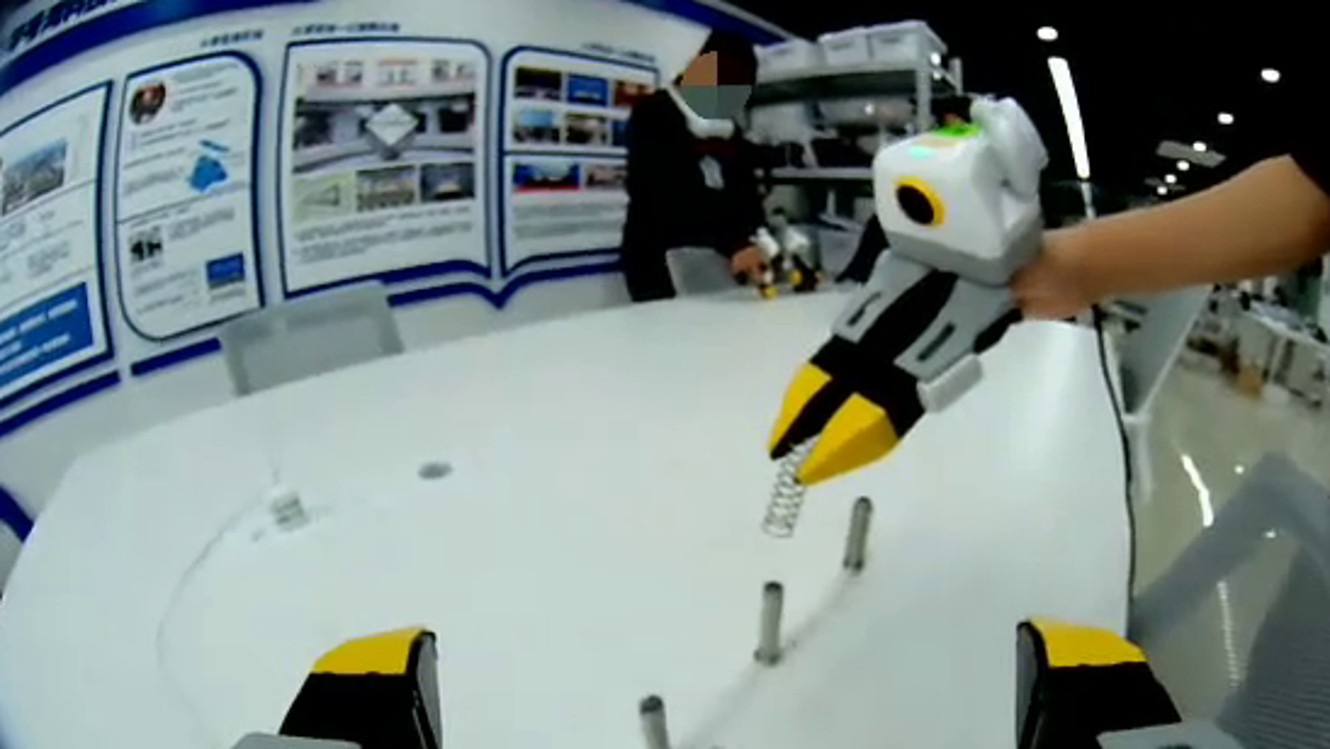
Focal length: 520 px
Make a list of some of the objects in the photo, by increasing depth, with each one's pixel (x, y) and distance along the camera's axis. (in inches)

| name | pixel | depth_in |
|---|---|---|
| metal cylindrical pin | [769, 652] | 10.7 |
| metal cylindrical pin | [861, 511] | 13.4 |
| gray mesh chair | [341, 327] | 35.3 |
| gray mesh chair | [691, 271] | 60.8 |
| blue white wall poster | [382, 173] | 64.4 |
| white storage bin | [900, 42] | 75.1 |
| white storage bin | [847, 47] | 83.0 |
| blue white wall poster | [565, 115] | 86.1 |
| white storage bin | [791, 57] | 91.5 |

